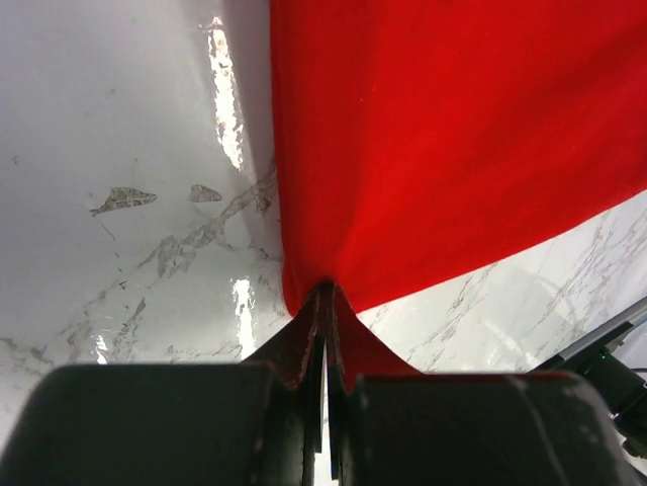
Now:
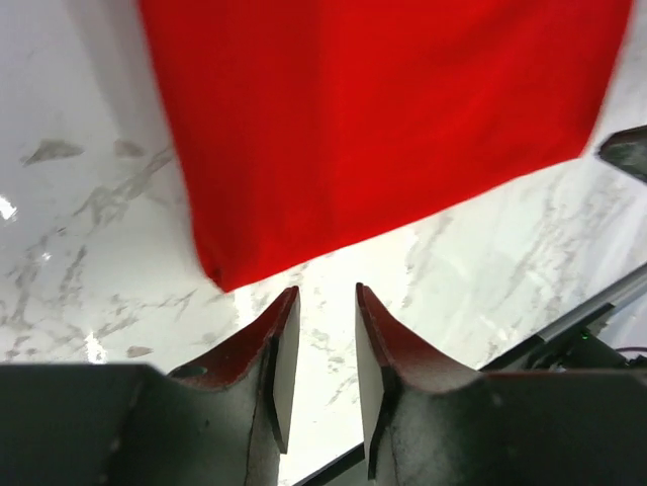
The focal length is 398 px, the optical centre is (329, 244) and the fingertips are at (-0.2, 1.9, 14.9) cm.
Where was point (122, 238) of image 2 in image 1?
[186, 288]
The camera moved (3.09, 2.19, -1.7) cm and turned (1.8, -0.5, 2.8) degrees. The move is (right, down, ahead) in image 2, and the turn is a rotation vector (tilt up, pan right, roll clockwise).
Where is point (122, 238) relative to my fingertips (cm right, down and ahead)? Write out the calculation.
In image 1: (186, 288)
Lens distortion: small
Without the rotation = (186, 288) rotated by (-1.8, 0.5, -2.8) degrees = (192, 307)
Shift in x = 192 − 122 = 70 px
Pixels from centre = 192 − 329 = -137 px
Depth = (focal length × move right − pixels from centre × move ahead) ÷ shift = (398 × 3.09 − (-137) × (-1.7)) ÷ 70 = (1229.82 − 232.9) ÷ 70 = 996.92 ÷ 70 = 14.2 cm
Right of the camera = (x − centre x) × depth ÷ focal length = (122 − 329) × 14.2 ÷ 398 = -7.4 cm
Down from the camera = (y − centre y) × depth ÷ focal length = (238 − 244) × 14.2 ÷ 398 = -0.2 cm
Offset = (right, down, depth) − fingertips = (-7.4, -0.2, 14.2) − (-0.2, 1.9, 14.9) = (-7.2, -2.1, -0.7) cm
Between the fingers? no
